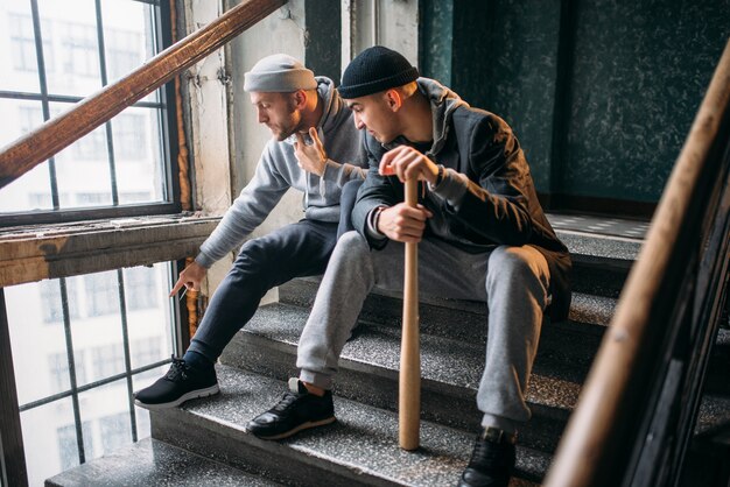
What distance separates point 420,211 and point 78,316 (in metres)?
2.21

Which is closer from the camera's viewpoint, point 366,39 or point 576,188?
point 366,39

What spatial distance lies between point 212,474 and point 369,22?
2.31 m

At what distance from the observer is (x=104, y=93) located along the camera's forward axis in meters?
2.08

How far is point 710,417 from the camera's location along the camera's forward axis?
1.56m

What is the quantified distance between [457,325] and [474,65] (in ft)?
6.24

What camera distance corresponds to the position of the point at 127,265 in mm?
2725

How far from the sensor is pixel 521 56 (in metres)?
3.60

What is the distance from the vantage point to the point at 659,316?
21.5 inches

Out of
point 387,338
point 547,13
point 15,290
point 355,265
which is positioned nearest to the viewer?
point 355,265

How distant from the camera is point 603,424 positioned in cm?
46

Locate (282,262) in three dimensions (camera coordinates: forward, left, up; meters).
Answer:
(2.15, 0.32, -0.07)

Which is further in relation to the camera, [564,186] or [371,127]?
[564,186]

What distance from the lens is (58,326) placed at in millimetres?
2871

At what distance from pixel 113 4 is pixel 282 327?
6.40ft

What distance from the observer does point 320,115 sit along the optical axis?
2.33 metres

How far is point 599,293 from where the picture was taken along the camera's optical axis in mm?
2219

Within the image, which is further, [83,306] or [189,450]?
[83,306]

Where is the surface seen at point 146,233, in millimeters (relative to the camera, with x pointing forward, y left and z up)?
(2795, 1087, 49)

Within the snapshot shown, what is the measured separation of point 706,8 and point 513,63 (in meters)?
1.08

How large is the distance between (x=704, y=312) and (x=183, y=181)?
277 cm

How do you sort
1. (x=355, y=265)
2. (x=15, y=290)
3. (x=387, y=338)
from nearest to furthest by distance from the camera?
(x=355, y=265) < (x=387, y=338) < (x=15, y=290)

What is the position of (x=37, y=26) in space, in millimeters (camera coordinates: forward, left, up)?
(2627, 1529, 1017)
